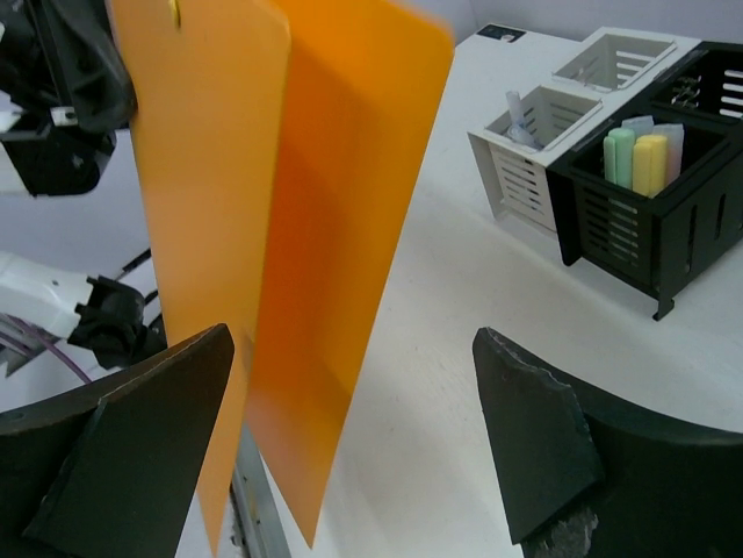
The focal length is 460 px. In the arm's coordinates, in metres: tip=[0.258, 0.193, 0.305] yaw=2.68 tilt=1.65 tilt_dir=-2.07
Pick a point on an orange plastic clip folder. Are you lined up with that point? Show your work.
Orange plastic clip folder: at (189, 72)
Going straight down, the gripper lands at: (508, 551)
Offset right in the image ≈ -0.032 m
Offset up in the image ≈ 0.073 m
Image right, in the arm's axes = (cos(yaw), sin(yaw)) = (cos(2.68), sin(2.68)) = (-0.895, 0.445)
Image up, in the arm's axes = (-sin(yaw), cos(yaw)) = (-0.445, -0.895)
Move = offset right · image right + offset up · image up = -0.032 · (-0.895, 0.445) + 0.073 · (-0.445, -0.895) = (-0.004, -0.080) m
Goal = tip + move = (0.258, 0.193) + (-0.004, -0.080) = (0.254, 0.113) m
Distance to move = √((-0.004)² + (-0.080)²) = 0.080 m
Lined up (within 0.02 m)? 0.080 ≥ 0.02, so no
